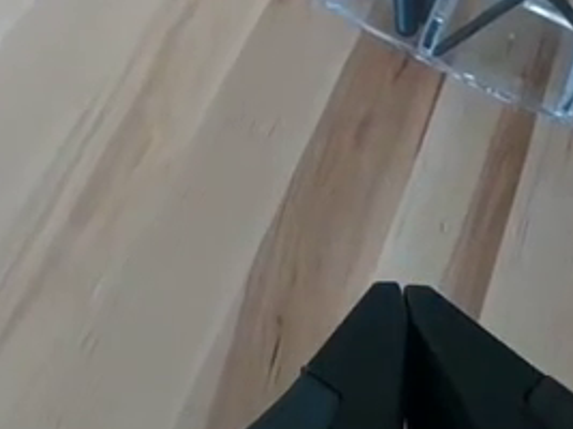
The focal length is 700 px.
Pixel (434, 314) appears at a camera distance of 0.092 metres.
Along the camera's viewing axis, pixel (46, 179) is 0.273 metres out.
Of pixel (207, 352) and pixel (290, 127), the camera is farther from pixel (290, 127).
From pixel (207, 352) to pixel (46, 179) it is 0.092 metres.
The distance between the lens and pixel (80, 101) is 0.288 metres.
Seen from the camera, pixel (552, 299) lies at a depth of 0.265 metres.
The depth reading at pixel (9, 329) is 0.249 metres.
